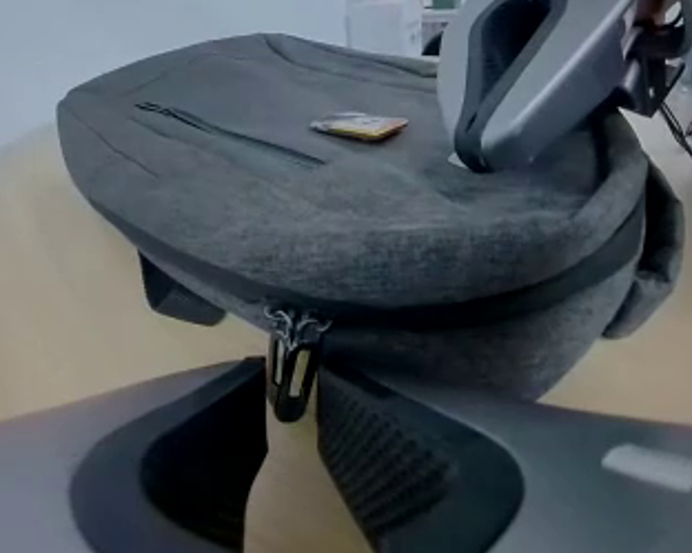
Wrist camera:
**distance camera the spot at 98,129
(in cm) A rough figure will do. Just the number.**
18

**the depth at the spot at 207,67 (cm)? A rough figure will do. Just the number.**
27

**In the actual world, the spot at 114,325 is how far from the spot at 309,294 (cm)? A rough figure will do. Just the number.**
12

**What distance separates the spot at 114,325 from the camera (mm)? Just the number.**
151

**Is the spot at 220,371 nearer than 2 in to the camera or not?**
nope

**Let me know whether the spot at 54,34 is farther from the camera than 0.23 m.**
yep

